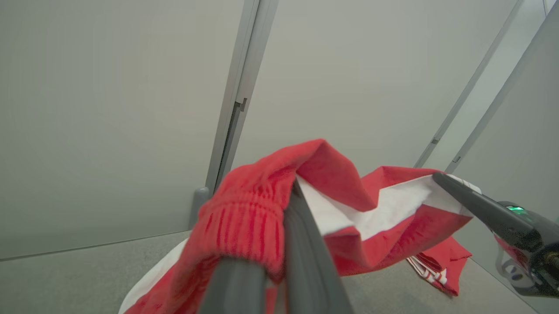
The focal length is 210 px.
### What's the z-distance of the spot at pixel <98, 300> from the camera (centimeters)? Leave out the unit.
21.5

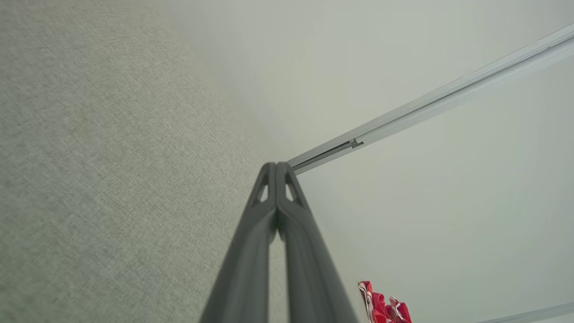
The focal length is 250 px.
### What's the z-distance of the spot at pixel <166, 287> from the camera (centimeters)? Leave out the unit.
17.9

